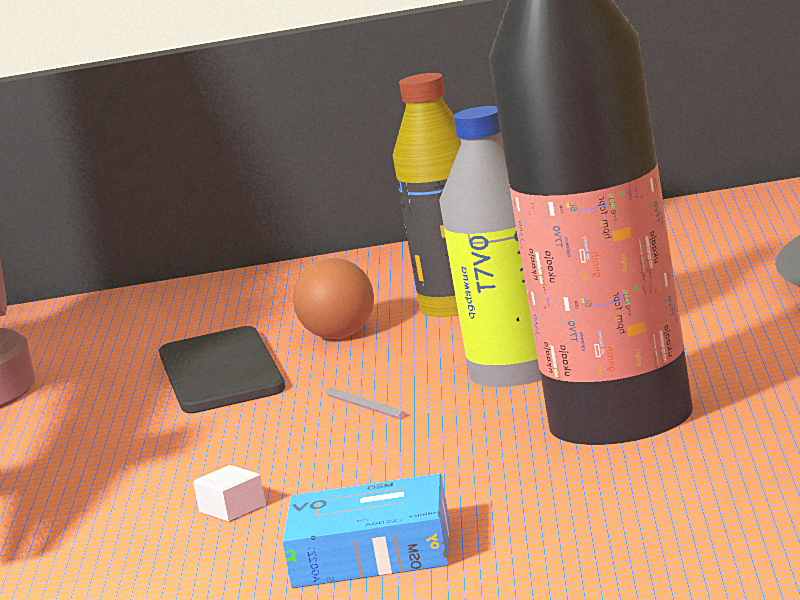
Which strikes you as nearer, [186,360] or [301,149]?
[186,360]

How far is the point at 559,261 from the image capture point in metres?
1.544

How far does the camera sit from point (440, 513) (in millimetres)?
1441

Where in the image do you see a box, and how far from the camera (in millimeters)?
[366, 531], 1433 millimeters

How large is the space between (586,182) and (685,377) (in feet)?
0.480

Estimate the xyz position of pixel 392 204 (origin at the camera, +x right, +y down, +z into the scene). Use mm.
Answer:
(-6, -75, 2074)

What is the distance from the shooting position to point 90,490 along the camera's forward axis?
1649mm

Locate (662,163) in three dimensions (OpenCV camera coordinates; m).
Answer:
(0.204, -0.106, 2.063)

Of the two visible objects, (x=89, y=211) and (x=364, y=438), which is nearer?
(x=364, y=438)

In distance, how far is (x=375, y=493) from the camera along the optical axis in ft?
4.854

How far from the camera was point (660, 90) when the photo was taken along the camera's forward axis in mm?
2046

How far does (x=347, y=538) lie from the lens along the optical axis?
1435 millimetres

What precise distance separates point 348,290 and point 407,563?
420mm

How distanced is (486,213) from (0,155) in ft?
1.777

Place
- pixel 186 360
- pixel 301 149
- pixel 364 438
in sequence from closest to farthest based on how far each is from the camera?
pixel 364 438
pixel 186 360
pixel 301 149

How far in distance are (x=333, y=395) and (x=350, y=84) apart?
1.266 feet

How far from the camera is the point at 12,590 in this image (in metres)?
1.512

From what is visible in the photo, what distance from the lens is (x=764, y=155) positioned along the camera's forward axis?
206.1cm
